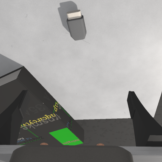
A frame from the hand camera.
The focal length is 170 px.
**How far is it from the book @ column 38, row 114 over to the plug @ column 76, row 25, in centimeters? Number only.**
15.0

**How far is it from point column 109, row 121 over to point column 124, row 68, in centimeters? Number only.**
12.5

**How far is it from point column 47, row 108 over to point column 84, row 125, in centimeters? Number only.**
10.4

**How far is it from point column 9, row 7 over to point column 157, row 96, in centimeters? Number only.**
23.6

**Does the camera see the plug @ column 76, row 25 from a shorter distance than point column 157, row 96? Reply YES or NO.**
YES

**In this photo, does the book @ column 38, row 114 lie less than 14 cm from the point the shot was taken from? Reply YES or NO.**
NO

